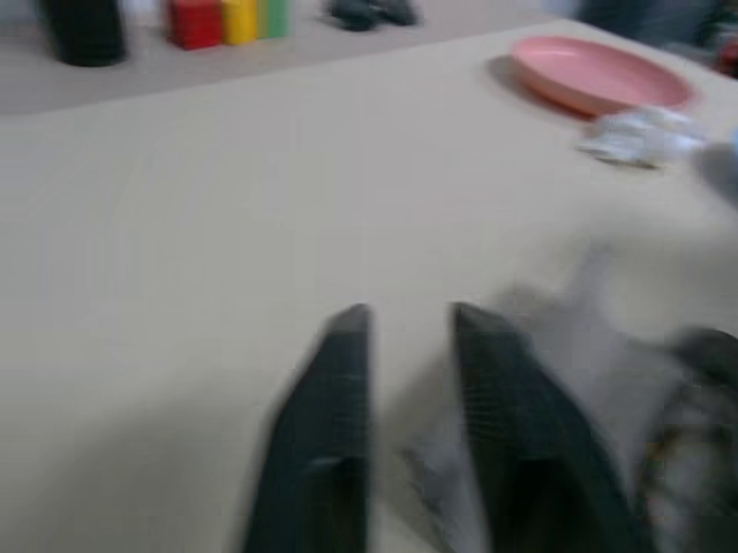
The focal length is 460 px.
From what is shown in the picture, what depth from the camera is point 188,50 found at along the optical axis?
16.95 inches

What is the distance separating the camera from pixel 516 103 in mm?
439

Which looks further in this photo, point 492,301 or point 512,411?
point 492,301

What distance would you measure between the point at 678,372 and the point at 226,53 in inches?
17.70

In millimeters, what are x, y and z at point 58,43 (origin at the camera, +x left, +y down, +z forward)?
(253, -193, 365)

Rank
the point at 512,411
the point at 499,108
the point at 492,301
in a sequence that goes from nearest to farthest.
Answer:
1. the point at 512,411
2. the point at 492,301
3. the point at 499,108

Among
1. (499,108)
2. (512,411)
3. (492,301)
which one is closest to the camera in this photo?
(512,411)

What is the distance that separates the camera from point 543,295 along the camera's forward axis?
9.27 inches

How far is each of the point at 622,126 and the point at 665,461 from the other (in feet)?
0.998

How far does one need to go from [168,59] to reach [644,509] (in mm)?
473

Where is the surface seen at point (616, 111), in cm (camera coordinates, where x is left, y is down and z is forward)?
(-22.9, -15.6, 41.5)

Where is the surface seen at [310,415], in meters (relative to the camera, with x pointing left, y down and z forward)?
(0.008, 0.020, 0.065)

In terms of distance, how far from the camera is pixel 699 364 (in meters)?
0.205

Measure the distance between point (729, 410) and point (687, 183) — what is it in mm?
248

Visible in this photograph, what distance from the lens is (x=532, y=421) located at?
0.063m

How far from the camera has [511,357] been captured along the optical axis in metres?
0.075

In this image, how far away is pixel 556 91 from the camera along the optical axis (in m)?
0.428

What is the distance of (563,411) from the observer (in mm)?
65

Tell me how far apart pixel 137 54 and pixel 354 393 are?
46.0 centimetres

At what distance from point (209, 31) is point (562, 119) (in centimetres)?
35.0

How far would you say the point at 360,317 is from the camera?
0.086 m

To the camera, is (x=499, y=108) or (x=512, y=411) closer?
(x=512, y=411)
